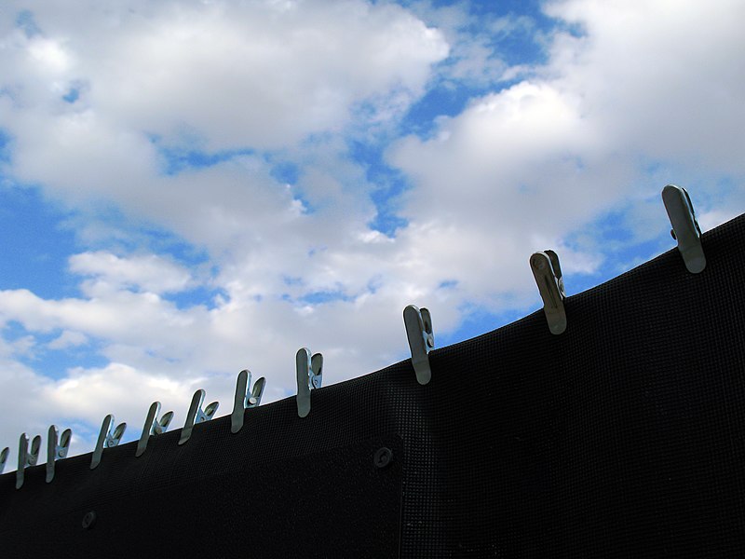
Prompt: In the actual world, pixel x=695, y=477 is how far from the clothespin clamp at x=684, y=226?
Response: 25.8 centimeters or so.

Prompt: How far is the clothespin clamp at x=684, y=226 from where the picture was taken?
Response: The clothespin clamp at x=684, y=226 sits about 109.9 centimeters away.

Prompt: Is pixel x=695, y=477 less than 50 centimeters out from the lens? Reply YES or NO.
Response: NO

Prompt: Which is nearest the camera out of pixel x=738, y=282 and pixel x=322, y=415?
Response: That's pixel x=738, y=282.

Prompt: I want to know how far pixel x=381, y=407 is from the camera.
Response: 129.2 centimeters from the camera.

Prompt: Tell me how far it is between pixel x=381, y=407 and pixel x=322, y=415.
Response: The distance is about 10.2 centimeters.

